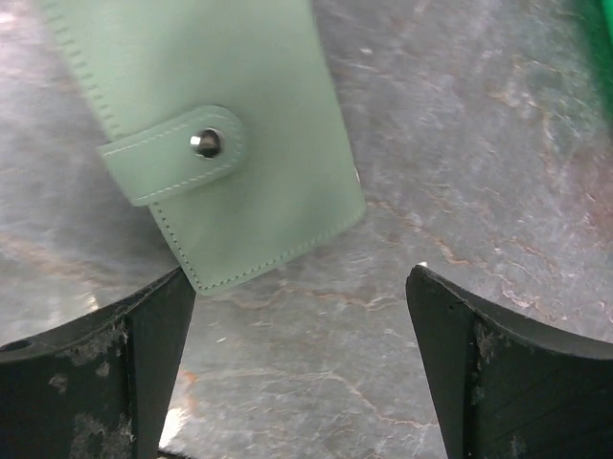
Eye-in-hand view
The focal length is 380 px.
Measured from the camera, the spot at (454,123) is 17.8 centimeters away.
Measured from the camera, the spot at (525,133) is 19.8 centimeters away.
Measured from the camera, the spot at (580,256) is 25.7 centimeters away.
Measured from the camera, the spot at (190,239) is 13.0 centimeters away.
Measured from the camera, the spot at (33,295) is 13.5 centimeters away.
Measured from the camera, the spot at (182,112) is 11.3 centimeters away.
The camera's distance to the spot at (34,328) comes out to 13.9 centimeters.
